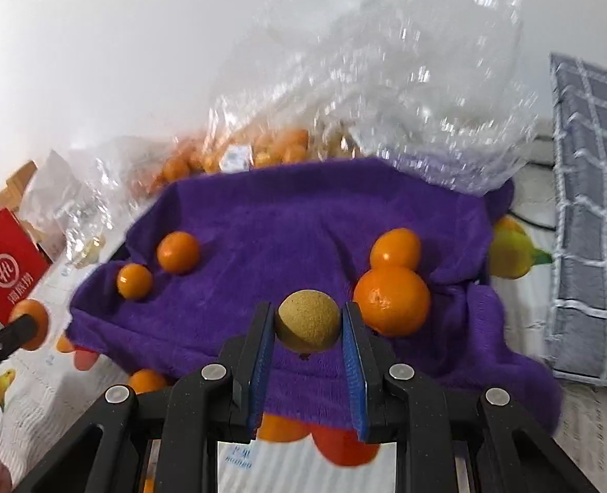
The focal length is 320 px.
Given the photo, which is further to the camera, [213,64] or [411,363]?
[213,64]

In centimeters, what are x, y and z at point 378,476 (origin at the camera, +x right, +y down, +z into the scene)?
(3.7, 11.5, 12.7)

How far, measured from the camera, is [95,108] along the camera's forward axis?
0.545 m

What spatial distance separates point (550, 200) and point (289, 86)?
1.080 ft

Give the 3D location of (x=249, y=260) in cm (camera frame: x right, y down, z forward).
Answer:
(-4.6, 1.2, 27.1)

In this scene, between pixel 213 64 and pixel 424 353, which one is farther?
pixel 213 64

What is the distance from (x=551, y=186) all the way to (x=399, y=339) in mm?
205

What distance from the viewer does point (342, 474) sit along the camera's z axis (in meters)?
0.132

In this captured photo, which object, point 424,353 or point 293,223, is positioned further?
point 293,223

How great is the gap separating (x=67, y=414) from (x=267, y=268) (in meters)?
0.228

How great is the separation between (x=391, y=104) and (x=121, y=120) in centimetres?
55.4

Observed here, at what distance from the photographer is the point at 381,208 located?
0.885 feet

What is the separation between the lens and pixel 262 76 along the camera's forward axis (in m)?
0.380

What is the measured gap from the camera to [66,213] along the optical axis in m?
0.538

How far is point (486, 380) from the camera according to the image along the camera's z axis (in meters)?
0.110

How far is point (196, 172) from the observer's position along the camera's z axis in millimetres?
468

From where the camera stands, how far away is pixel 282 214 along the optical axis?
309 millimetres

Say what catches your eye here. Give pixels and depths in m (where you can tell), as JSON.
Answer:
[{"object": "towel", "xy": [275, 224], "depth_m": 0.301}, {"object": "red paper bag", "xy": [0, 271]}, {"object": "bigger tangerine", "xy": [392, 301], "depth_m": 0.160}, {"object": "small tan round fruit", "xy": [308, 321], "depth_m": 0.112}, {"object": "large orange", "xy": [30, 312]}]
